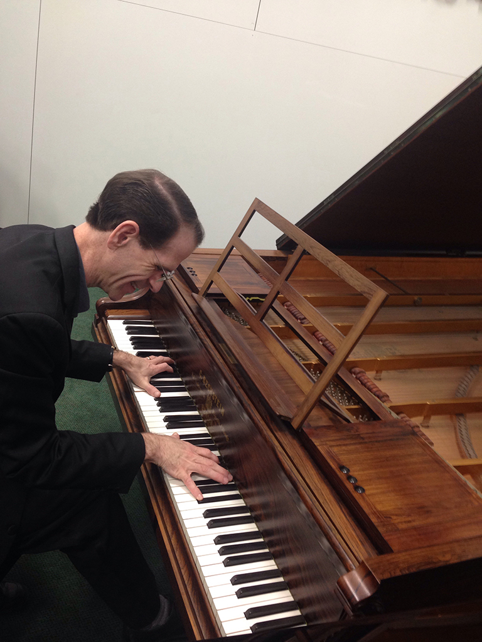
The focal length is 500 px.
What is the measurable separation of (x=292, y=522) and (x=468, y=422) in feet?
3.55

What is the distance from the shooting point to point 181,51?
12.7 feet

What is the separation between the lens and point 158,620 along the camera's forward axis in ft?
5.91

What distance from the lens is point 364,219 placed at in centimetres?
235

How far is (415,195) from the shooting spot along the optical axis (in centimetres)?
224

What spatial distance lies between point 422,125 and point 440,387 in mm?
1085

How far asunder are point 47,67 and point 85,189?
36.5 inches

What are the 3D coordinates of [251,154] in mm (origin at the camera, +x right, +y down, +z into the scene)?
(93, -1494, 4457)

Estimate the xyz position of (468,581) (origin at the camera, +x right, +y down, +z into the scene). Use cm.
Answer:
(53, 61, 117)

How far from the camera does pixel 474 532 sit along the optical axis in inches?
47.0

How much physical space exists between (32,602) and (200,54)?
381 cm

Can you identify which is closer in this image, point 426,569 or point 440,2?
point 426,569

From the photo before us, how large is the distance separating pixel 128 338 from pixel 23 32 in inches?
107

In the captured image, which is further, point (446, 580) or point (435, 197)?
point (435, 197)

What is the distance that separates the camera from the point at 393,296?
2.55 m

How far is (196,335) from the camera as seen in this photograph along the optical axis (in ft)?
6.08

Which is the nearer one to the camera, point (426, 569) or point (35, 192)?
point (426, 569)

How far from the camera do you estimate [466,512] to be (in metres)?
1.25

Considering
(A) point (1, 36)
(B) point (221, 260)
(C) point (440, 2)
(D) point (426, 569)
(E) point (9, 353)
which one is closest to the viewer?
(D) point (426, 569)

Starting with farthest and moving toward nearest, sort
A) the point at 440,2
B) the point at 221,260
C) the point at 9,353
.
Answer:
the point at 440,2, the point at 221,260, the point at 9,353

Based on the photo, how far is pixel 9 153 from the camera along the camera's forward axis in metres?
3.89

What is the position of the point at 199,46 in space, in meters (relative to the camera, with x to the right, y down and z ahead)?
(-0.33, -2.16, 3.91)

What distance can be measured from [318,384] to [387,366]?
2.68 feet
